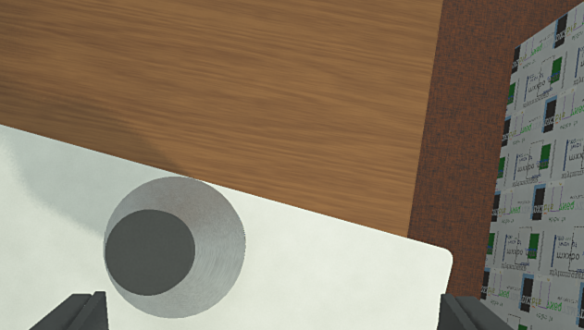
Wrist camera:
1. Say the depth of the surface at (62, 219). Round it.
~38 cm
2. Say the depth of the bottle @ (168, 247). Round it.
~18 cm
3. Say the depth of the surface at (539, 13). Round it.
~112 cm
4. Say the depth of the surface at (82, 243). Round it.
~38 cm
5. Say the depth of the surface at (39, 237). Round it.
~38 cm
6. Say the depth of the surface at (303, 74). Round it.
~41 cm
